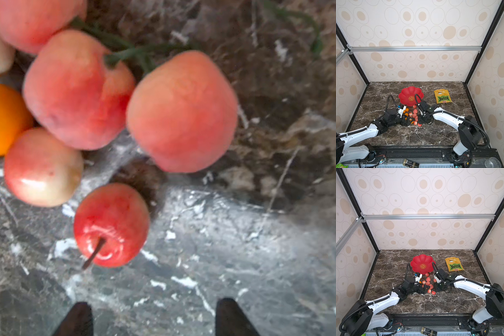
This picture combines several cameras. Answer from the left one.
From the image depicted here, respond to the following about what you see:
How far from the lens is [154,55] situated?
0.124 meters

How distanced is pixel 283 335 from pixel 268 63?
123 millimetres

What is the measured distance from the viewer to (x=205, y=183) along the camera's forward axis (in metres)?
0.136

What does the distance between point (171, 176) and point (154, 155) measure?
43 mm

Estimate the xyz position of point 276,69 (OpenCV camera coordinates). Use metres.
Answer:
(0.043, -0.037, 0.114)

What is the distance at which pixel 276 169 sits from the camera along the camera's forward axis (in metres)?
0.126

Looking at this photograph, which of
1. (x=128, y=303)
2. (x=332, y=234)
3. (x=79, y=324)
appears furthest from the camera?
(x=128, y=303)

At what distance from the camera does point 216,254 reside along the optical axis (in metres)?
0.146

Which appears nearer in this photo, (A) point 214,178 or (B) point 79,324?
(B) point 79,324

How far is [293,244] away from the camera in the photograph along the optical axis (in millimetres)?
134

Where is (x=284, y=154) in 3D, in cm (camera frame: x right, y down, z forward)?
(4.9, -0.6, 12.3)

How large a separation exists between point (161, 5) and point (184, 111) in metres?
0.055

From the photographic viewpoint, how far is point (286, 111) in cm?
11.8

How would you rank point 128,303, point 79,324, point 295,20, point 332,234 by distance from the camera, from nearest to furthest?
point 79,324 < point 295,20 < point 332,234 < point 128,303

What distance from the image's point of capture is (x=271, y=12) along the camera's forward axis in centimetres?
10.9

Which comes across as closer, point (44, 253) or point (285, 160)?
point (285, 160)

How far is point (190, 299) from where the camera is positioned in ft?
0.517

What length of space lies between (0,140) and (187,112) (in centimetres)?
9.3

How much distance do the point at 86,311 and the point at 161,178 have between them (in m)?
0.067

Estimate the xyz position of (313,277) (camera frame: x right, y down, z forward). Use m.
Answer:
(0.066, 0.046, 0.137)

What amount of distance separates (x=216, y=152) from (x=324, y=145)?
0.171 ft

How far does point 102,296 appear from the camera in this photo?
6.84 inches
